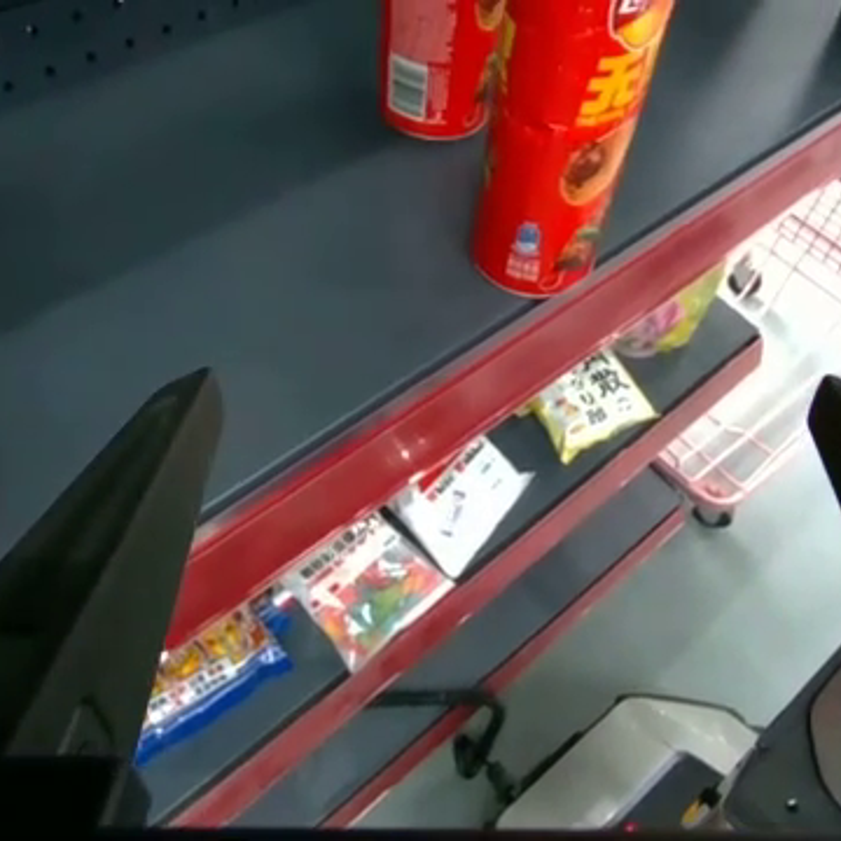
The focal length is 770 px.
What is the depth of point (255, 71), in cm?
47.1
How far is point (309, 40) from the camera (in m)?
0.490
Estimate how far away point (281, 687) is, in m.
0.669
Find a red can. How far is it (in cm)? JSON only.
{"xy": [582, 45], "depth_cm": 28.1}
